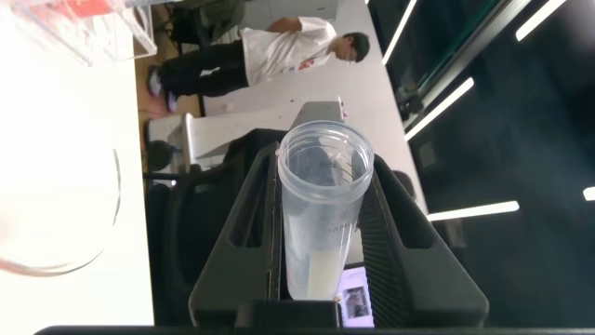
What distance separates point (200,185) from the camera?
Around 97.1 centimetres.
Point (200,185) and point (591,83): distance?
Around 368.8 centimetres.
Tell me how far into the scene point (115,155) sits, measured from the camera.
Around 32.3 centimetres.
Is point (444,211) more remote from the camera than point (591,83)?
Yes.
how far between point (115,155) and point (48,29)
Around 12.6 centimetres.
